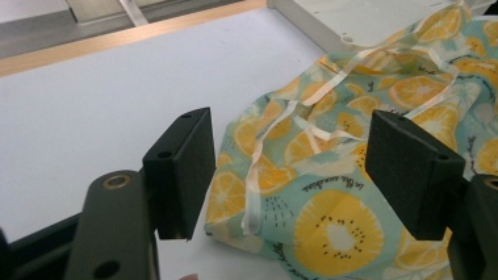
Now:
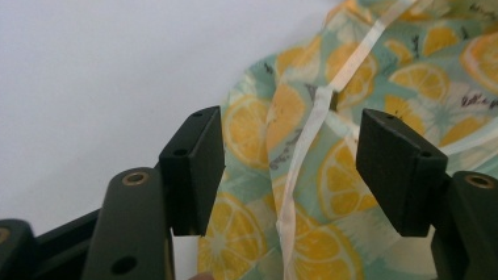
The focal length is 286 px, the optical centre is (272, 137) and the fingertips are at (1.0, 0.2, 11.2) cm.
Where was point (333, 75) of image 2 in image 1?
[305, 98]
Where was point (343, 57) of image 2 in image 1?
[314, 89]
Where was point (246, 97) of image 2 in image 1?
[251, 117]
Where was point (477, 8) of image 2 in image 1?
[423, 69]
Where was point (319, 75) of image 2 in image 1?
[296, 98]
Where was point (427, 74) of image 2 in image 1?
[369, 101]
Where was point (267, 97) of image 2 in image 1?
[261, 112]
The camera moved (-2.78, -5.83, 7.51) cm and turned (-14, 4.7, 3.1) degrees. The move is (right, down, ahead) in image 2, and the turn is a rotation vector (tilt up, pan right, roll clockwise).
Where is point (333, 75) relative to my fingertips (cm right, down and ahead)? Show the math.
Same point in image 1: (305, 98)
Lens distortion: small
Corrected for the turn = (305, 98) rotated by (14, -4.7, -3.1) degrees = (278, 22)
Shift in x = 278 - 333 = -55 px
Pixels from centre = 278 - 272 = 6 px
Depth = (focal length × move right - pixels from centre × move ahead) / shift = (286 × (-2.78) - 6 × 7.51) / (-55) = (-795.08 - 45.06) / (-55) = -840.14 / (-55) = 15.3 cm
Right of the camera = (x - centre x) × depth / focal length = (333 - 272) × 15.3 / 286 = 3.3 cm
Down from the camera = (y - centre y) × depth / focal length = (75 - 137) × 15.3 / 286 = -3.3 cm
Offset = (right, down, depth) - fingertips = (3.3, -3.3, 15.3) - (1.0, 0.2, 11.2) = (2.3, -3.5, 4.1) cm
Is that point where the fingertips would close? no
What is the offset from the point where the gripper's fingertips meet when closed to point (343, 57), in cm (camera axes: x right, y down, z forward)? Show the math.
Same point in image 1: (314, 89)
Lens distortion: small
Corrected for the turn = (314, 89) rotated by (14, -4.7, -3.1) degrees = (288, 11)
Shift in x = 288 - 343 = -55 px
Pixels from centre = 288 - 272 = 16 px
Depth = (focal length × move right - pixels from centre × move ahead) / shift = (286 × (-2.78) - 16 × 7.51) / (-55) = (-795.08 - 120.16) / (-55) = -915.24 / (-55) = 16.6 cm
Right of the camera = (x - centre x) × depth / focal length = (343 - 272) × 16.6 / 286 = 4.1 cm
Down from the camera = (y - centre y) × depth / focal length = (57 - 137) × 16.6 / 286 = -4.6 cm
Offset = (right, down, depth) - fingertips = (4.1, -4.6, 16.6) - (1.0, 0.2, 11.2) = (3.1, -4.8, 5.4) cm
Is that point where the fingertips would close? no
